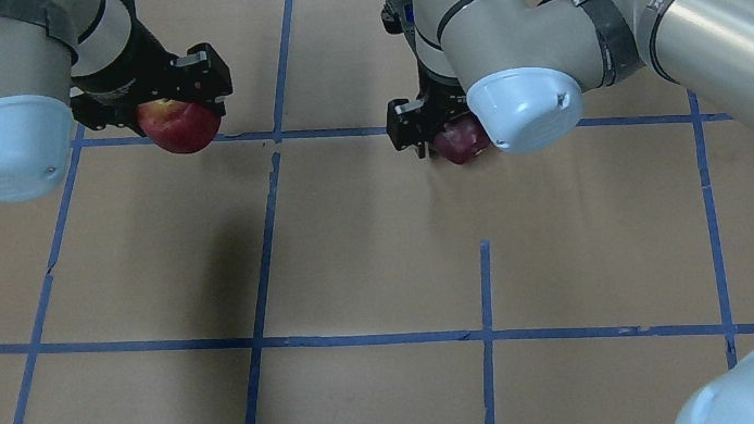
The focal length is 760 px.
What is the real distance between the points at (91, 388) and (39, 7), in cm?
47.5
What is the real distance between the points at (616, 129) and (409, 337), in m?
0.328
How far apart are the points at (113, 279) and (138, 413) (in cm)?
14.8
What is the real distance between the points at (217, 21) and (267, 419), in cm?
49.3
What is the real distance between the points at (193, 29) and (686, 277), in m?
0.664
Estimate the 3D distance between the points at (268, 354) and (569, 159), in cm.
38.8
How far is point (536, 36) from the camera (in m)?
0.548
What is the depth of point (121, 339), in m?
0.802
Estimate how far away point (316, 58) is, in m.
0.940
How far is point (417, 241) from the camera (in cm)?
83.1
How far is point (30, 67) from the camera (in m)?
0.463
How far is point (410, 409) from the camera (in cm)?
76.0
